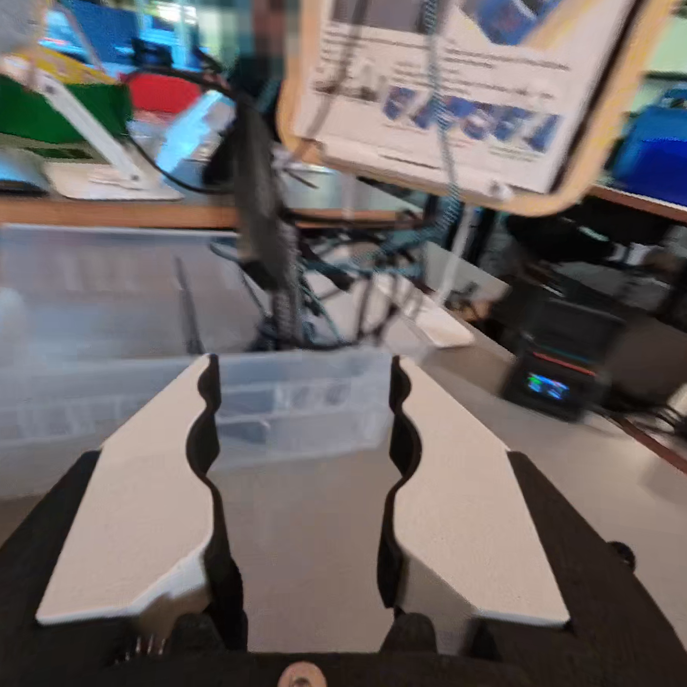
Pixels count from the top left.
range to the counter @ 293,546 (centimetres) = 24
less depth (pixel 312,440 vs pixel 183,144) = pixel 312,440
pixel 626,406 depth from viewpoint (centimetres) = 46
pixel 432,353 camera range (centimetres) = 49
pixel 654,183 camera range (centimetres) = 165
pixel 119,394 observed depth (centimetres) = 21
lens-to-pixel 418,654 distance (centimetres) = 5
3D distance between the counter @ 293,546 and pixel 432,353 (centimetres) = 30
